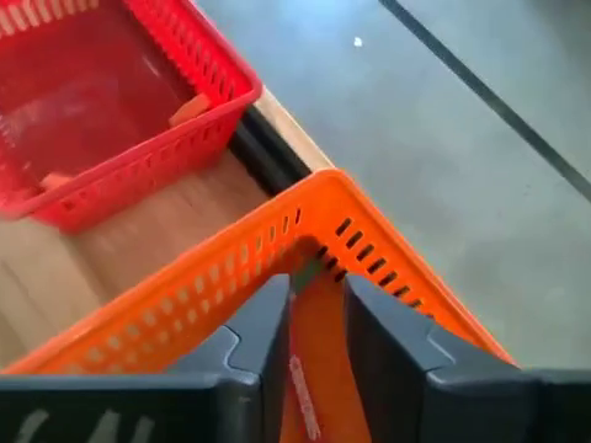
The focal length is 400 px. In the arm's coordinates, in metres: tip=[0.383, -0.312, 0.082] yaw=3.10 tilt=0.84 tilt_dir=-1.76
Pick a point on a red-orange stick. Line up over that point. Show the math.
Red-orange stick: at (298, 382)
Going straight down, the gripper lands at: (278, 344)
Error right in the picture ≈ 0.009 m
Error up in the picture ≈ -0.017 m
Picture right, in the arm's axes = (cos(yaw), sin(yaw)) = (cos(3.10), sin(3.10)) = (-0.999, 0.042)
Picture up, in the arm's axes = (-sin(yaw), cos(yaw)) = (-0.042, -0.999)
Move = error right × picture right + error up × picture up = 0.009 × (-0.999, 0.042) + (-0.017) × (-0.042, -0.999) = (-0.008, 0.017) m
New position = tip + move = (0.383, -0.312) + (-0.008, 0.017) = (0.375, -0.295) m
Distance to move = √((-0.008)² + 0.017²) = 0.019 m
Lined up before the move (within 0.02 m)? 0.019 < 0.02, so yes
